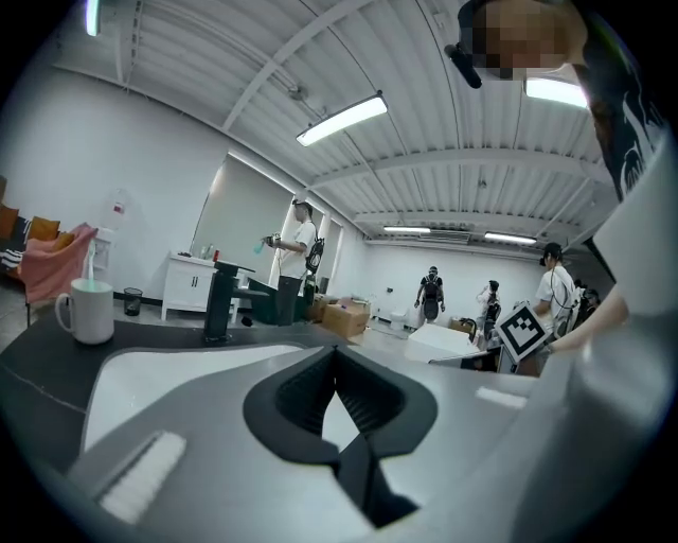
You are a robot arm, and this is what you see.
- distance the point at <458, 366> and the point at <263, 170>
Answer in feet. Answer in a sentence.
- The point at <263, 170> lies at a distance from the point at <458, 366> of about 11.3 feet.
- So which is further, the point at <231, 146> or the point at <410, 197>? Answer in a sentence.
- Of the point at <231, 146> and the point at <410, 197>, the one with the larger depth is the point at <410, 197>.
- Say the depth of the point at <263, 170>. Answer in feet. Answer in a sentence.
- The estimated depth of the point at <263, 170> from the camera is 8.4 feet.
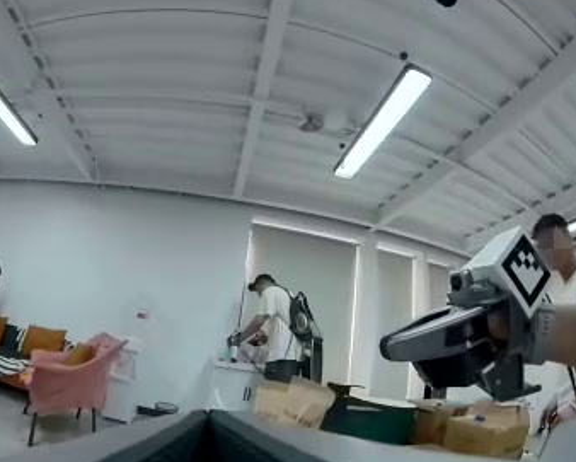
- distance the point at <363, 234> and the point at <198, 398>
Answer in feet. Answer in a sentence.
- The point at <198, 398> lies at a distance from the point at <363, 234> of about 10.4 feet.
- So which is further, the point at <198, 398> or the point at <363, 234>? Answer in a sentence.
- Of the point at <198, 398> and the point at <363, 234>, the one with the larger depth is the point at <363, 234>.
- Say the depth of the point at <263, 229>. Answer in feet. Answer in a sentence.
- The estimated depth of the point at <263, 229> from the camera is 11.3 feet.
